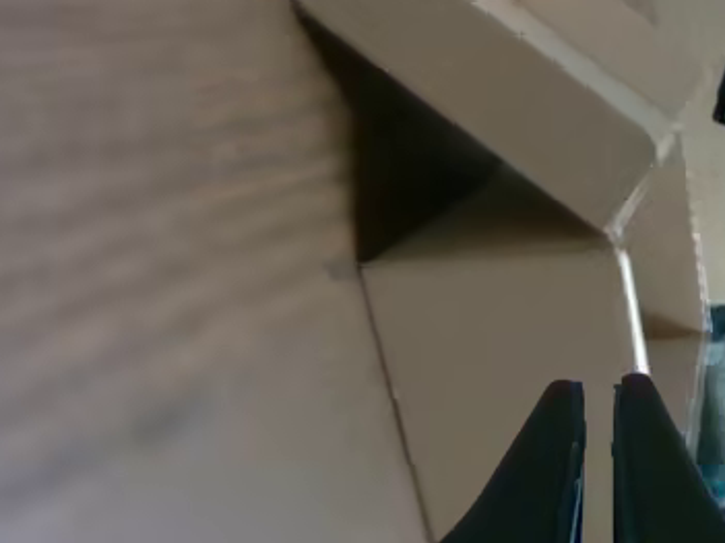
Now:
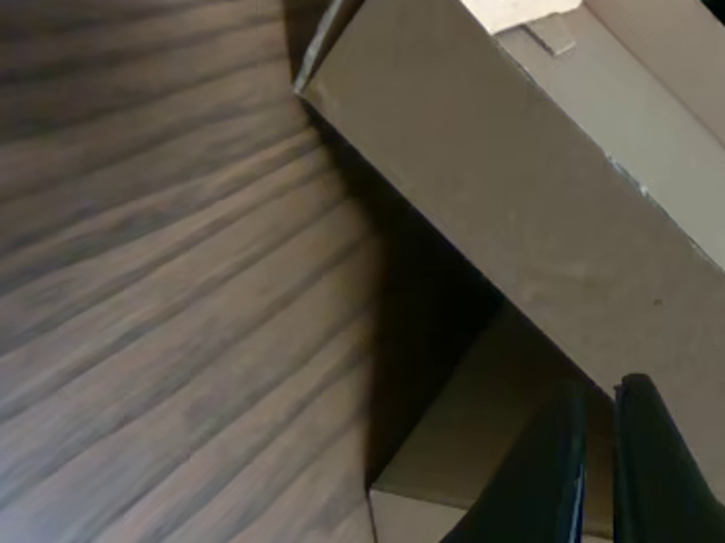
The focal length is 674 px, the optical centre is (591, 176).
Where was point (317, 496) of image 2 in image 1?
[321, 252]
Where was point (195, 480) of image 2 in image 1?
[243, 192]
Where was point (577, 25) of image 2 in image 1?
[494, 0]
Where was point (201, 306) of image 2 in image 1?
[240, 94]
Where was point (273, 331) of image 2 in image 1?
[283, 130]
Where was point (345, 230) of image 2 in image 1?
[325, 90]
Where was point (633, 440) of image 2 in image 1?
on the gripper
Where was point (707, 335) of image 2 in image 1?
[524, 79]
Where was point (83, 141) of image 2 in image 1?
out of view
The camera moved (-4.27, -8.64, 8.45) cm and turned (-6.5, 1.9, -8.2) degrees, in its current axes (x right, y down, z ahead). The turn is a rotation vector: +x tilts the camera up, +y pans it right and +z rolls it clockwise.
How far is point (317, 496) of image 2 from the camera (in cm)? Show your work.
Match in image 1: (321, 252)
Lens distortion: small
Without the rotation = (321, 252) rotated by (6.5, -1.9, 8.2) degrees = (293, 135)
Disparity in y = 135 - 496 = -361 px
Pixels from centre = 135 - 176 = -41 px
Depth = (focal length * move down - pixels from centre * move ahead) / disparity = (674 * (-8.64) - (-41) * 8.45) / (-361) = (-5823.36 - (-346.45)) / (-361) = -5476.91 / (-361) = 15.2 cm
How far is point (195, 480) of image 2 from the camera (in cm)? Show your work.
Match in image 1: (243, 192)
Lens distortion: small
Without the rotation = (243, 192) rotated by (6.5, -1.9, 8.2) degrees = (218, 62)
Disparity in y = 62 - 480 = -418 px
Pixels from centre = 62 - 176 = -114 px
Depth = (focal length * move down - pixels from centre * move ahead) / disparity = (674 * (-8.64) - (-114) * 8.45) / (-418) = (-5823.36 - (-963.3)) / (-418) = -4860.06 / (-418) = 11.6 cm
